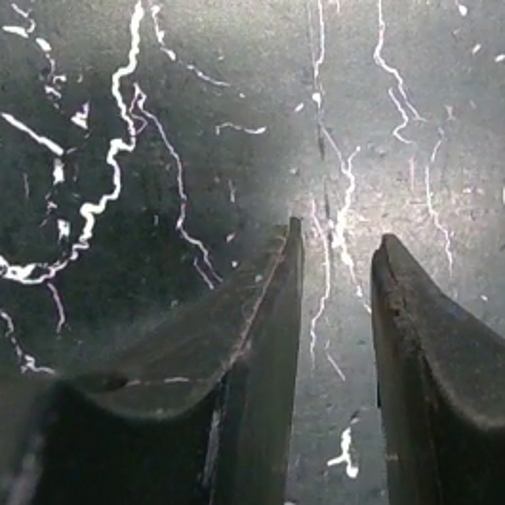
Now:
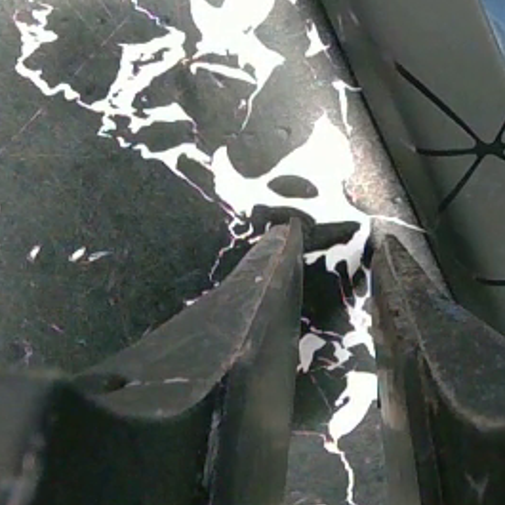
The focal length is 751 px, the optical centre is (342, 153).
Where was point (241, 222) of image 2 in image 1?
out of view
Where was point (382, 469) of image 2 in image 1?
out of view
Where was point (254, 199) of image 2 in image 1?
out of view
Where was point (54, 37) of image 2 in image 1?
out of view
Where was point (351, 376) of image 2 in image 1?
out of view
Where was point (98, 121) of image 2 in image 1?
out of view
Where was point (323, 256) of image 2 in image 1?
out of view
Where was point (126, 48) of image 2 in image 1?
out of view
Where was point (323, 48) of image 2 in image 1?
out of view
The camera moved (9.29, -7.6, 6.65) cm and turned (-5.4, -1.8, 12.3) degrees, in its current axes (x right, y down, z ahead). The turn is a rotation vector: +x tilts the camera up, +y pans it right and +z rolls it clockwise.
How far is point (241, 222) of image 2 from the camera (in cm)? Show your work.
Match in image 1: out of view, so can't triangulate
Depth ≈ 14.8 cm
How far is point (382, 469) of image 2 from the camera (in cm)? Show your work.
Match in image 1: out of view, so can't triangulate
Depth ≈ 16.6 cm
